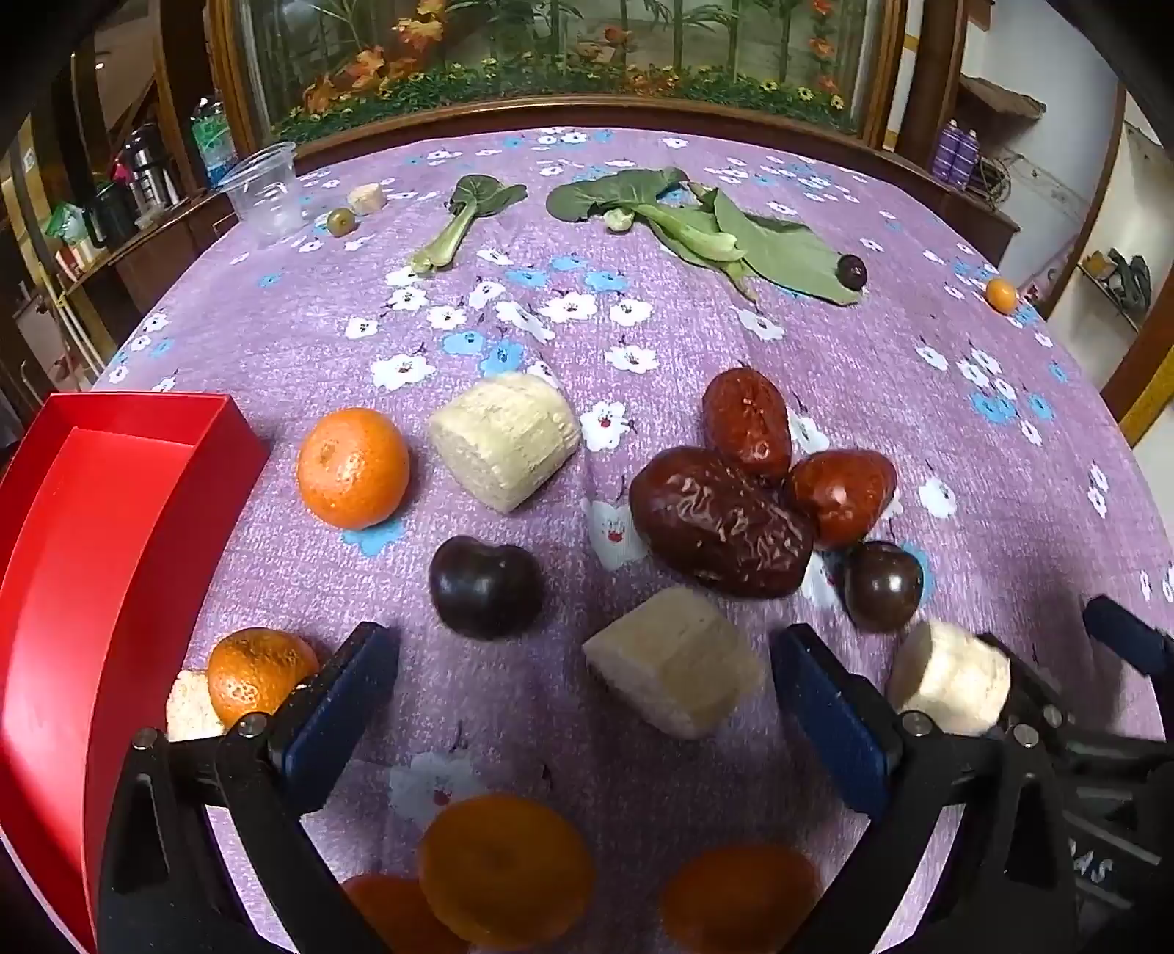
Which would be the incorrect pick if the instruction was 'take the one on the left in this view', the dark plum or the plastic cup? Format: JSON -> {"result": "the dark plum"}
A time-of-flight sensor at the camera times light round trips. Which gives the shorter round trip: the dark plum or the small green fruit at (340, 221)? Format: JSON -> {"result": "the dark plum"}
If the arm slides the dark plum to the right in the image, does that move it toward or away from the plastic cup? Format: JSON -> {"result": "away from"}
For an observer way out past the dark plum and the plastic cup, facing the camera, which would be the foreground object, the plastic cup or the dark plum? Format: JSON -> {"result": "the plastic cup"}
